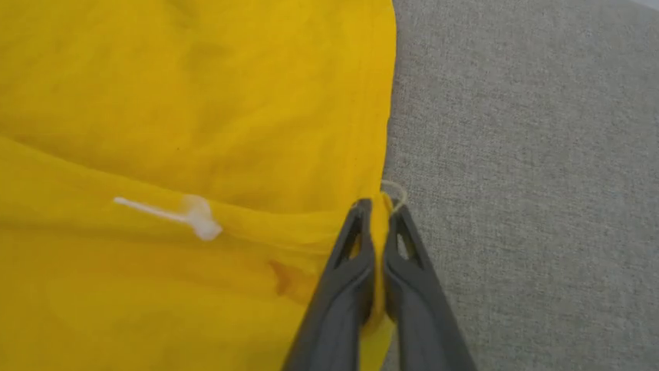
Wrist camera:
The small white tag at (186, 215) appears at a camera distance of 13.1 cm.
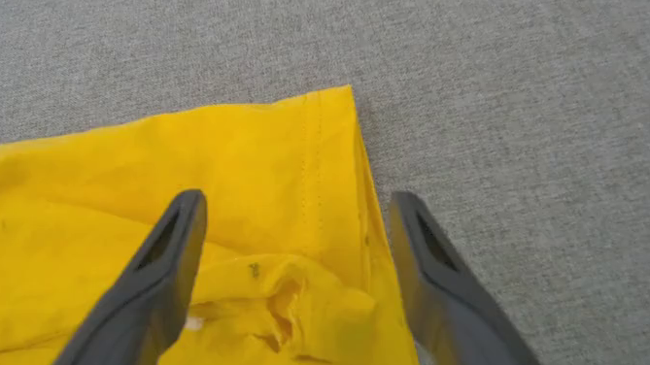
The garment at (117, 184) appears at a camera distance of 15.8 cm.
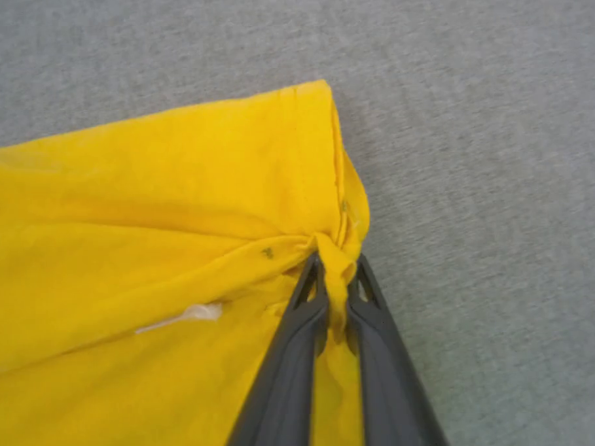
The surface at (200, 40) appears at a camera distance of 13.6 cm.
